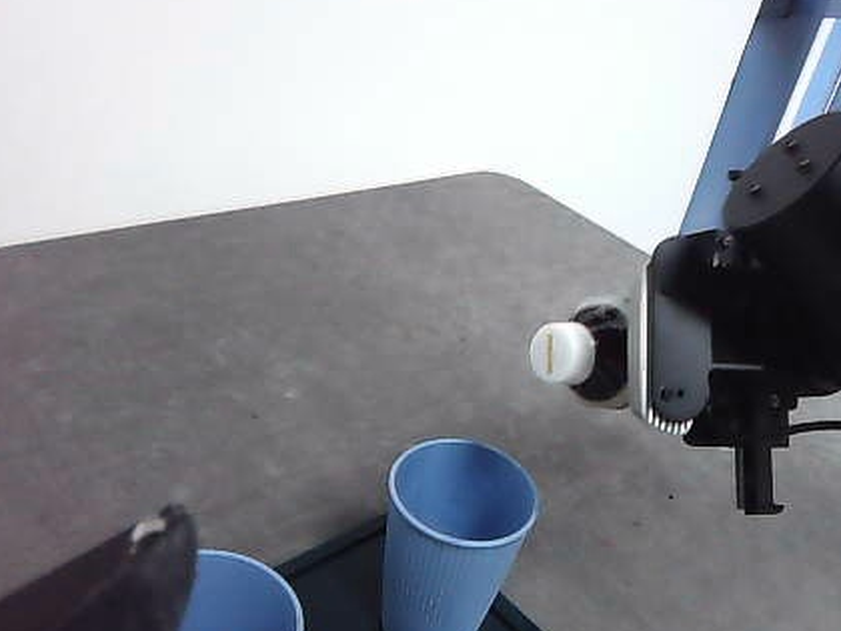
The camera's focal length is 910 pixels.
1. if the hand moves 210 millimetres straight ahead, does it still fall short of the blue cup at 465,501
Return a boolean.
true
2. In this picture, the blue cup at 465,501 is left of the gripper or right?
Left, I think.
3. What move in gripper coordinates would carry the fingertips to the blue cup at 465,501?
The gripper should go 43 millimetres to the left, 228 millimetres down and 364 millimetres forward.
